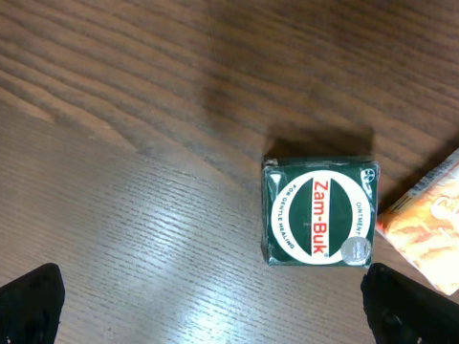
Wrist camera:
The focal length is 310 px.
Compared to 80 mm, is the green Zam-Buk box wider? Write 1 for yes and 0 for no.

0

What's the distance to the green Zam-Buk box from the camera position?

It's roughly 172 mm from the lens.

